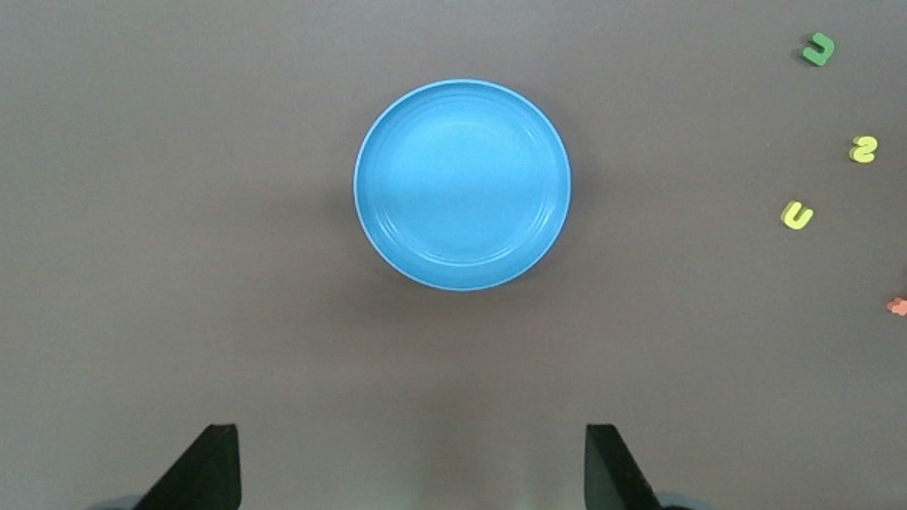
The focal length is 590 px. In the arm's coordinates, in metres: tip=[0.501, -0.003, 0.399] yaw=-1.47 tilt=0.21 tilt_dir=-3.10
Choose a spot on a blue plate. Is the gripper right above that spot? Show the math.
Blue plate: pixel (461, 169)
Going straight down, the gripper lands at: (444, 155)
Offset right in the image ≈ 0.016 m
Offset up in the image ≈ -0.013 m
Image right, in the arm's axes = (cos(yaw), sin(yaw)) = (cos(-1.47), sin(-1.47)) = (0.101, -0.995)
Image up, in the arm's axes = (-sin(yaw), cos(yaw)) = (0.995, 0.101)
Move = offset right × image right + offset up × image up = 0.016 × (0.101, -0.995) + (-0.013) × (0.995, 0.101) = (-0.011, -0.017) m
Goal = tip + move = (0.501, -0.003) + (-0.011, -0.017) = (0.490, -0.020) m
Distance to move = √((-0.011)² + (-0.017)²) = 0.02025 m
Lined up (within 0.02 m)? 0.02025 ≥ 0.02, so no
